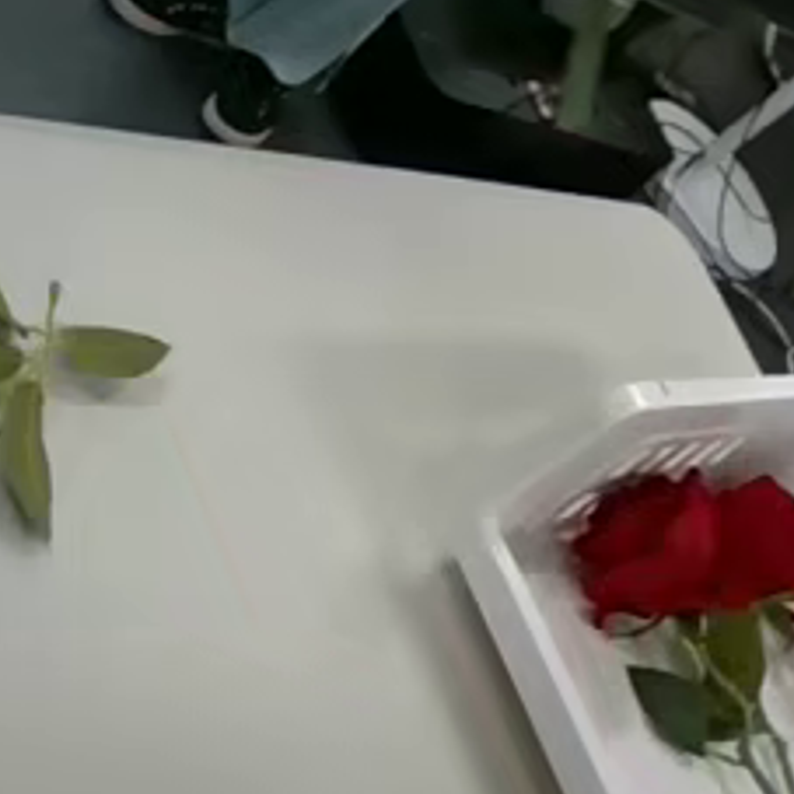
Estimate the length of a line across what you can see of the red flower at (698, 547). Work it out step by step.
True size ≈ 6.9 cm
Edges: (689, 475), (706, 611)
Size in the image = √((706 − 689)² + (611 − 475)²) = 137 px
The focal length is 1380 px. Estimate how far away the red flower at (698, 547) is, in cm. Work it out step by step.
Depth = focal length × true size / size in the image = 1380 × 6.9 / 137 = 69.5 cm
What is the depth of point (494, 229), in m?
0.822
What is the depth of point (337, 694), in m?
0.548
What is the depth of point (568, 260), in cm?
86.6
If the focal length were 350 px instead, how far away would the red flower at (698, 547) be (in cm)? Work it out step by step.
Depth = focal length × true size / size in the image = 350 × 6.9 / 137 = 17.6 cm
